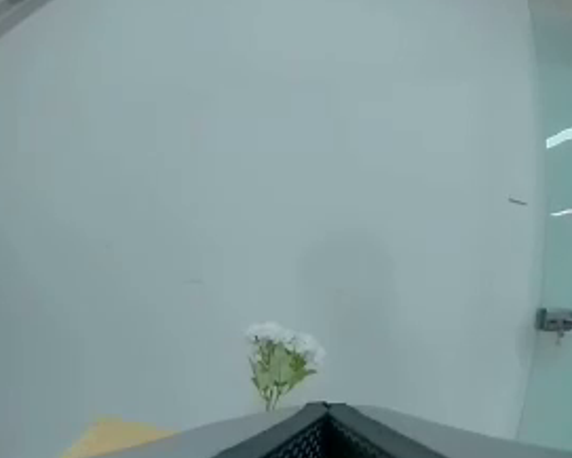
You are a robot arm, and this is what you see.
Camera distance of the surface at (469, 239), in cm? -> 96.0 cm
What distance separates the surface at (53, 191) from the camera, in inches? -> 37.4 in
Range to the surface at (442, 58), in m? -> 1.028 m
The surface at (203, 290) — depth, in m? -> 0.926 m
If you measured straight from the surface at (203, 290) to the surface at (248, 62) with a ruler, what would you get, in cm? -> 74.5 cm
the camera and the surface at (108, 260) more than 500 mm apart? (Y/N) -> Y
